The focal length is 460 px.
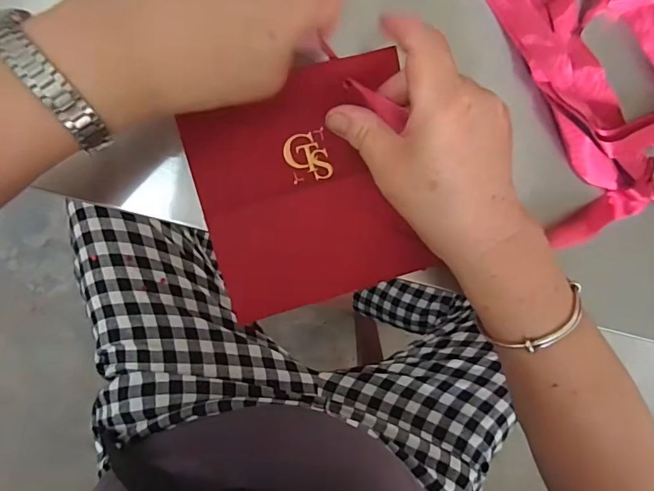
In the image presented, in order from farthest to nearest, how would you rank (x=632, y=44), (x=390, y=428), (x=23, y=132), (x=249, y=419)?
(x=390, y=428) > (x=249, y=419) > (x=632, y=44) > (x=23, y=132)

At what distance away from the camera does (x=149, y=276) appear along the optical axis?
47.0cm

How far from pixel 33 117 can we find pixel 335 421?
1.106 feet

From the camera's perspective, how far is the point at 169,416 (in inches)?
17.01

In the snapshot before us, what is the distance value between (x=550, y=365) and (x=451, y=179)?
11.3 cm

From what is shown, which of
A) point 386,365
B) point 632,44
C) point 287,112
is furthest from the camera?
point 386,365

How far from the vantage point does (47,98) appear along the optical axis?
0.17 metres

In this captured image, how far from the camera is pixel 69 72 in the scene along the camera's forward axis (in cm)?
16.6

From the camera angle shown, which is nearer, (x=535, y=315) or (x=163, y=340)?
(x=535, y=315)

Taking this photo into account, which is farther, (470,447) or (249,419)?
(470,447)

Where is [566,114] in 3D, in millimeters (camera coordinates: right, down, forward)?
(157, -86, 298)

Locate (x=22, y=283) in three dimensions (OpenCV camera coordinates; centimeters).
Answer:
(-66.1, 8.1, 99.2)

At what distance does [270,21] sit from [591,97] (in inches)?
8.96

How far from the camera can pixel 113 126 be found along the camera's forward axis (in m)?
0.18

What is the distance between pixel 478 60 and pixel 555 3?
2.29 inches

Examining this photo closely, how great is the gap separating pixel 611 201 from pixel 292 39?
0.795ft

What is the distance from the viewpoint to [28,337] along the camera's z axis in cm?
117.3

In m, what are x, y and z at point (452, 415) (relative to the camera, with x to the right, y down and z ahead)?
(0.137, 0.186, 0.498)

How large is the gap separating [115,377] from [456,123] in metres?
0.41

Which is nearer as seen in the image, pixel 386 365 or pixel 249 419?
pixel 249 419

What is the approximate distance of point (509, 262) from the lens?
0.780 ft

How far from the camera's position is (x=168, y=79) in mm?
185

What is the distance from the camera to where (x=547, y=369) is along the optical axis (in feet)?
0.80
